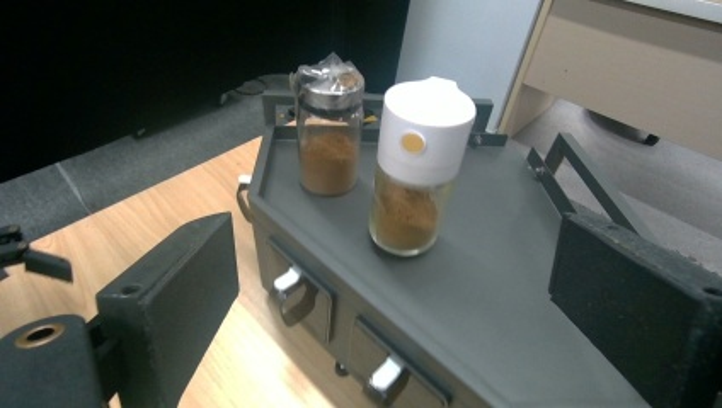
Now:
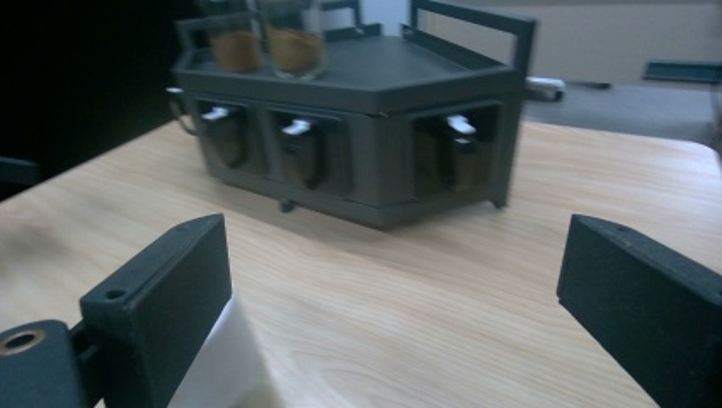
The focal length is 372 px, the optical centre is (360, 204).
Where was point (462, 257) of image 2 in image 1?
out of view
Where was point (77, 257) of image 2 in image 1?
hidden
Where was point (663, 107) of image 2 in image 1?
out of view
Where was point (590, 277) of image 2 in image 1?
on the gripper
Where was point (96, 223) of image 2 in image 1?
hidden
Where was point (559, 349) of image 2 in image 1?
out of view
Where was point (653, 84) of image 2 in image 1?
out of view
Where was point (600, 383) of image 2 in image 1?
out of view
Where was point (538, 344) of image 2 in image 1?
out of view
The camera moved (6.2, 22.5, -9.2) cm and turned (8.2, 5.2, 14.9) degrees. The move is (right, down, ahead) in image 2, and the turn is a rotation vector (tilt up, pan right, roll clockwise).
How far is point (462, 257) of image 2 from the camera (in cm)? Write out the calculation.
Match in image 1: out of view, so can't triangulate
Depth ≈ 34.3 cm
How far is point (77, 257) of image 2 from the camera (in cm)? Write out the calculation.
Match in image 1: hidden, so can't triangulate
Depth ≈ 39.0 cm
